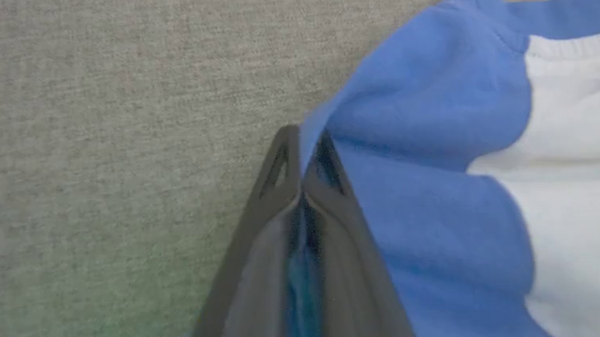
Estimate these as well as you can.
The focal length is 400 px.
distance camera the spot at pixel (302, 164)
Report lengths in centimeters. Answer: 8.8 centimeters
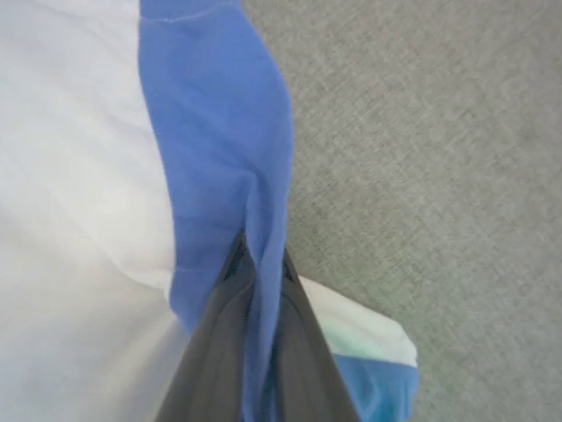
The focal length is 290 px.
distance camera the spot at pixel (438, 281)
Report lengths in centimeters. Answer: 10.2 centimeters
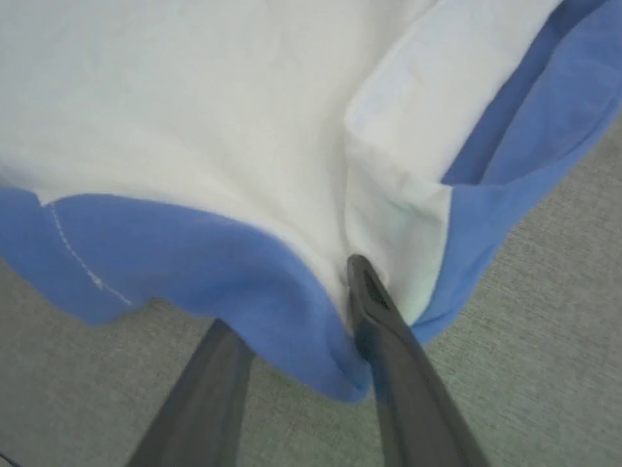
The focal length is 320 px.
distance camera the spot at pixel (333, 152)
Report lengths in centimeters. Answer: 13.0 centimeters
